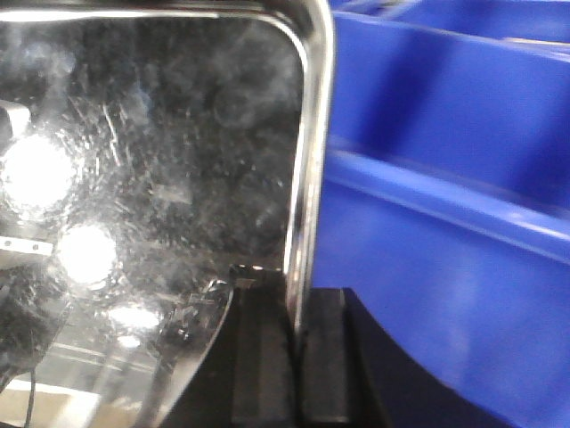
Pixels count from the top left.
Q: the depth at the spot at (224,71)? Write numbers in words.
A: One hundred sixty-seven millimetres.
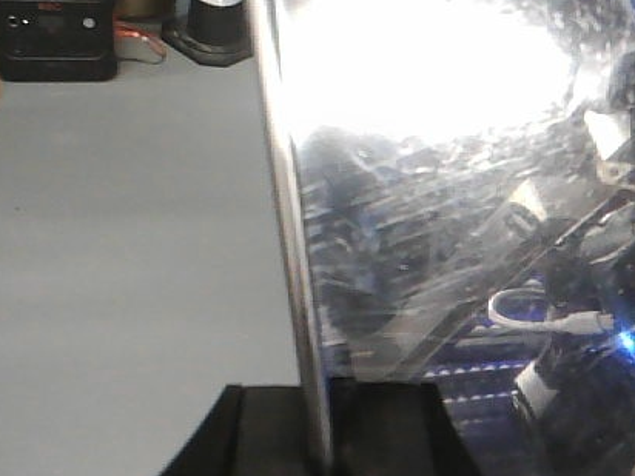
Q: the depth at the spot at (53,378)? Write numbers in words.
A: One thousand four hundred thirty millimetres.
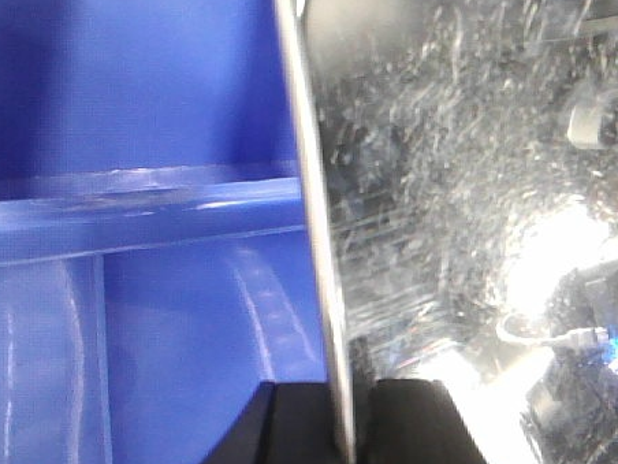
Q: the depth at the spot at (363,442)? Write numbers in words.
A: Ninety-four millimetres.
